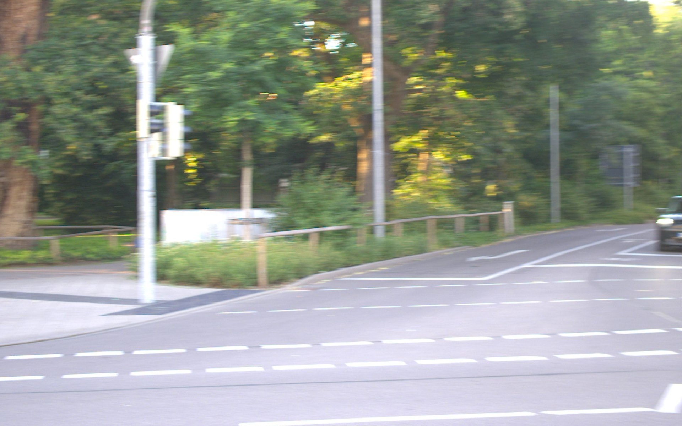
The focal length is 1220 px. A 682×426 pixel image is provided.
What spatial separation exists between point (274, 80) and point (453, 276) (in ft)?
17.5

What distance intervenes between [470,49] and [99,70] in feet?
38.5

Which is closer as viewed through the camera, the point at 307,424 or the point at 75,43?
the point at 307,424

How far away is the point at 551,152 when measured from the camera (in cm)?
6121

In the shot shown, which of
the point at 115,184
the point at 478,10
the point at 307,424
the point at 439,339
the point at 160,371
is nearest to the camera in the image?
the point at 307,424

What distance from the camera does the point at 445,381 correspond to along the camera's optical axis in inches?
431

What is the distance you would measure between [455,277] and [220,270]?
482 centimetres

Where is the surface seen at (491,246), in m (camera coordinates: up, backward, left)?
(-1.09, -34.71, -4.35)

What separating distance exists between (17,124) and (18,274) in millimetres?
3651

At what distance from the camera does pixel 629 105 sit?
57084mm

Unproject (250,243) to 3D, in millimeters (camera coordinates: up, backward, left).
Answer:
(-782, -27381, 1983)

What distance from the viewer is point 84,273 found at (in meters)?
27.3

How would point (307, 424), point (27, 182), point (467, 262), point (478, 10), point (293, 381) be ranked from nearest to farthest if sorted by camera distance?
1. point (307, 424)
2. point (293, 381)
3. point (467, 262)
4. point (27, 182)
5. point (478, 10)

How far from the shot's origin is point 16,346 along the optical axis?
48.3 ft

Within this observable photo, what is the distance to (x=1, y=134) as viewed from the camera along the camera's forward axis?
32.6 meters

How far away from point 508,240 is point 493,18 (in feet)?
22.1

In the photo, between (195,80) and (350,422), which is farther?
(195,80)

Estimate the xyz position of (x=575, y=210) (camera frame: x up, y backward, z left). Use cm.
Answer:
(-9, -5249, -1020)

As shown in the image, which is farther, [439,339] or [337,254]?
[337,254]

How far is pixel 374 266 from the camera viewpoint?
26313mm

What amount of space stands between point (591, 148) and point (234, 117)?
41.2m

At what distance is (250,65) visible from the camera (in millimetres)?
24818

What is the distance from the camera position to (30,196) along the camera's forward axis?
3278cm
